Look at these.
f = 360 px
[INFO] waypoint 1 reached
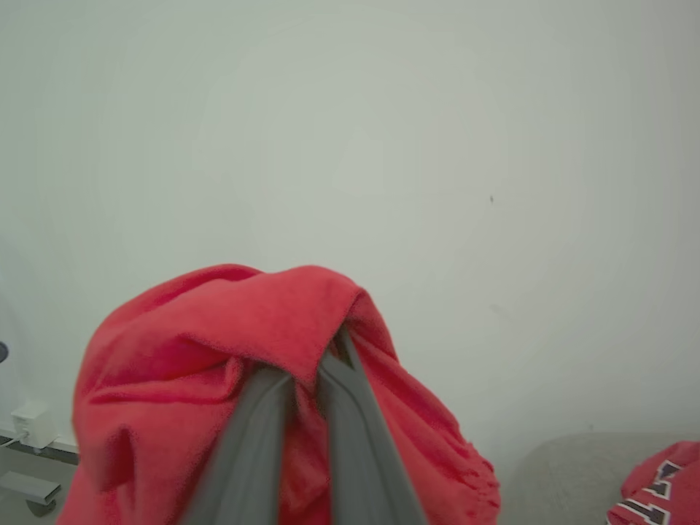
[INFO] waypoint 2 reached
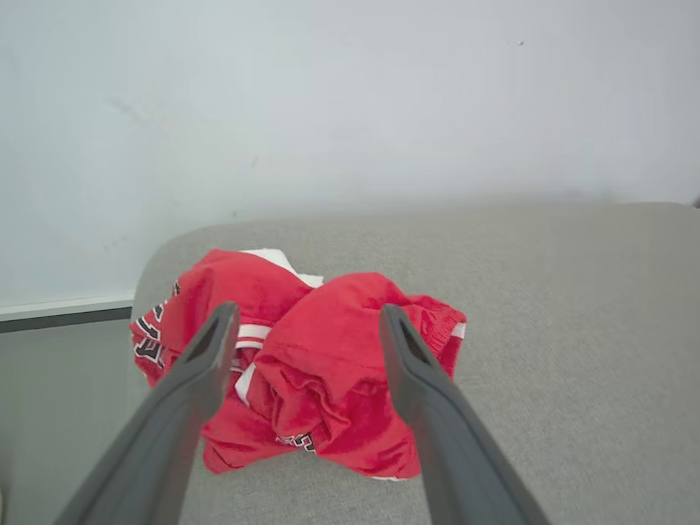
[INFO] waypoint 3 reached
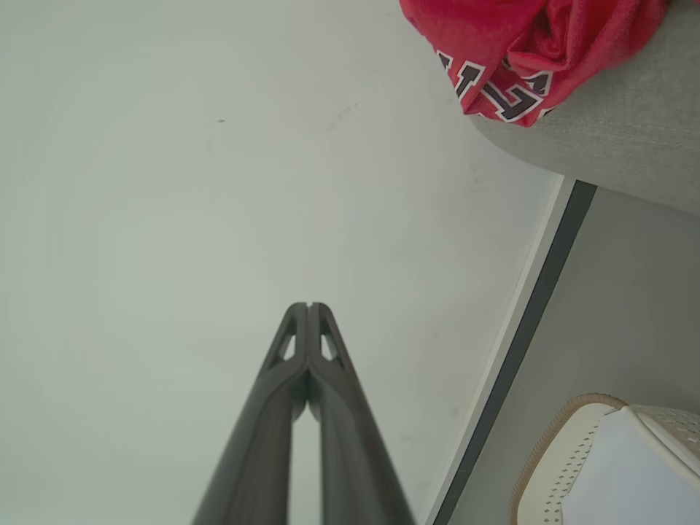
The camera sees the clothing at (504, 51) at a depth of 0.21 m.
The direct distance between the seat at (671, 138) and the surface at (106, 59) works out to 0.58 m.
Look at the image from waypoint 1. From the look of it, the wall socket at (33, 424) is 0.73 m from the camera.
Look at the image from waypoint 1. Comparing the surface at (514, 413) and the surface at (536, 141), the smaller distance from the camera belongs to the surface at (536, 141).
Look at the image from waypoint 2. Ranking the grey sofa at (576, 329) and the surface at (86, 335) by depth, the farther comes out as the surface at (86, 335).
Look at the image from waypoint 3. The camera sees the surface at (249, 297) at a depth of 0.60 m.
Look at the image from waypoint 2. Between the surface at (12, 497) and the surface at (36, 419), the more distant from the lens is the surface at (36, 419).
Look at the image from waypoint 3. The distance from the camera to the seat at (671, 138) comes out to 0.19 m.
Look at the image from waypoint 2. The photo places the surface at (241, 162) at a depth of 0.51 m.
